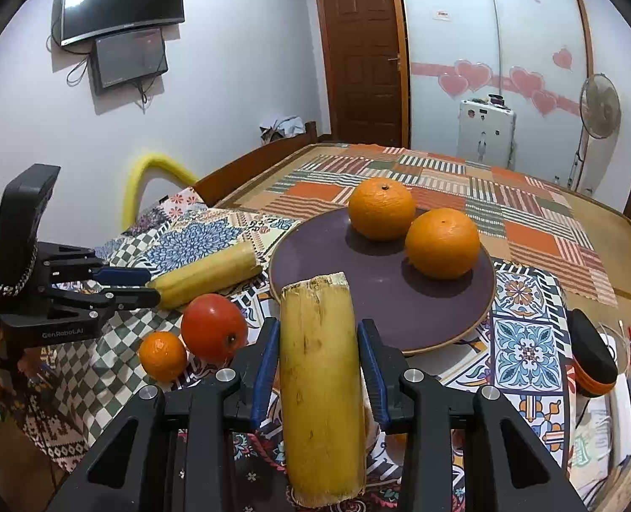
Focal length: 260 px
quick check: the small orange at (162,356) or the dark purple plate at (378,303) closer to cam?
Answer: small orange
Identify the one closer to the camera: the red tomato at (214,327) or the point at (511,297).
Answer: red tomato at (214,327)
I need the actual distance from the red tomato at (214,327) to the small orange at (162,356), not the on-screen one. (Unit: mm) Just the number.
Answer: 45
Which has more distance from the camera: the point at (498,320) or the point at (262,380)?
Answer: point at (498,320)
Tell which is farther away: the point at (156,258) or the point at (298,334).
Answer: point at (156,258)
